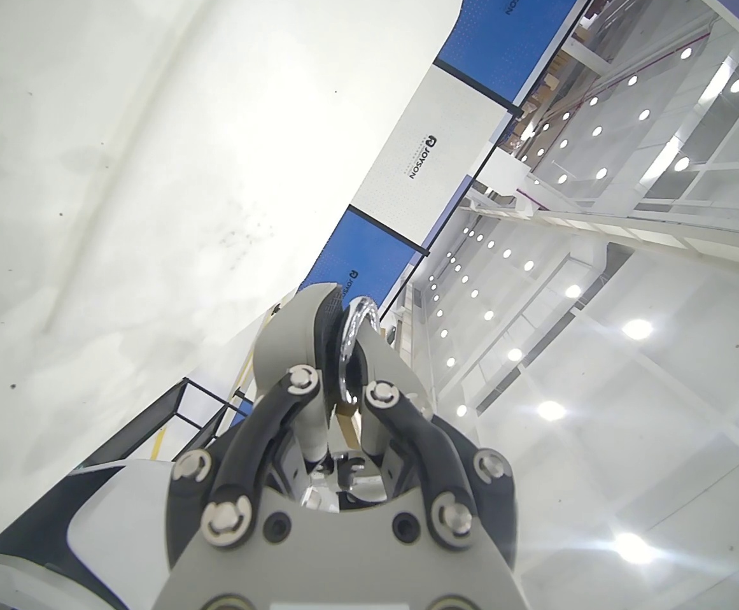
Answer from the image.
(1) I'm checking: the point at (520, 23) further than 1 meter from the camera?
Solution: yep
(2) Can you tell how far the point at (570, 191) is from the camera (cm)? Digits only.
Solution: 942.1
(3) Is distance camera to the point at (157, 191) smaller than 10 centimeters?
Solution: nope
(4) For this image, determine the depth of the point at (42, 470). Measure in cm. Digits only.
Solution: 17.5
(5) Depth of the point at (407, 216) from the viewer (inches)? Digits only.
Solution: 126.2
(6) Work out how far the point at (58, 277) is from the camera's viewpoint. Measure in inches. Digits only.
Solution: 4.6
